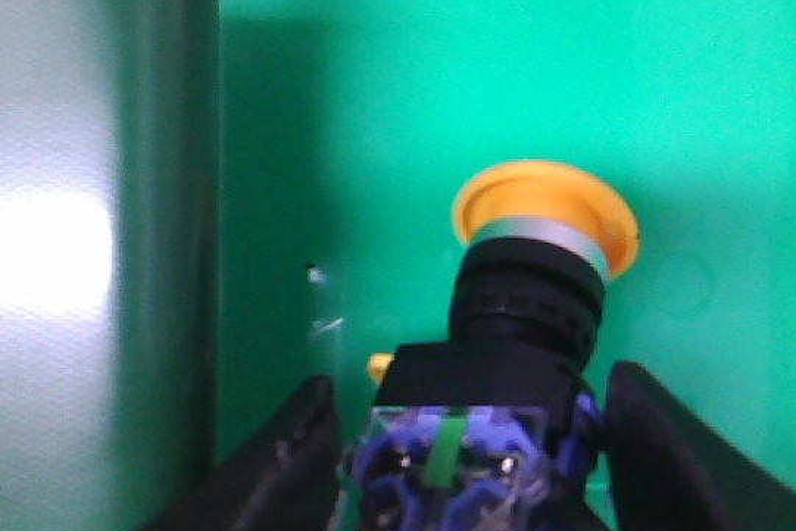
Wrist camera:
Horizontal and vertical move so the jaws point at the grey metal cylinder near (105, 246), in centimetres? 5.3 left, then 3.3 up
